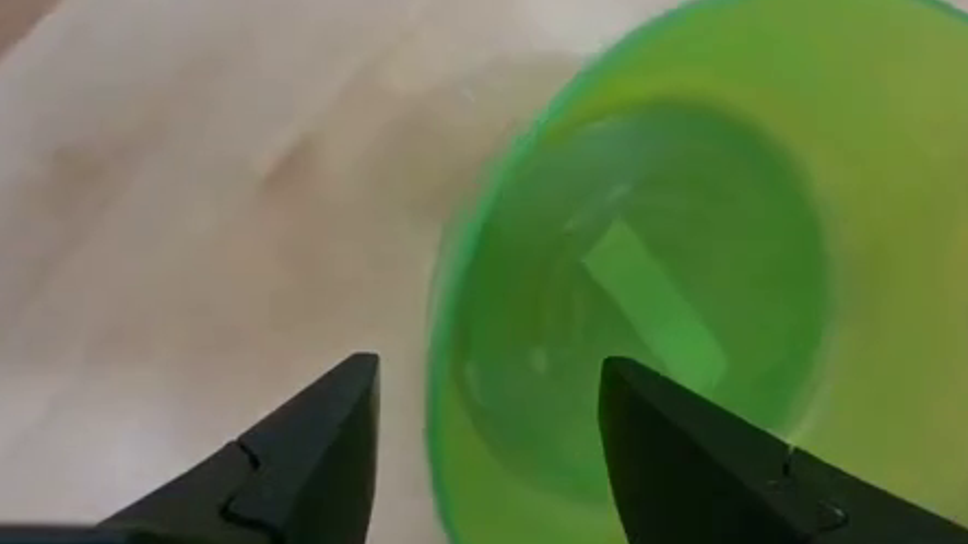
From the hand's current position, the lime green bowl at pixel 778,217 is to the right.
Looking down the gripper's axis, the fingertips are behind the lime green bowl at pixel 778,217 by 2.1 in.
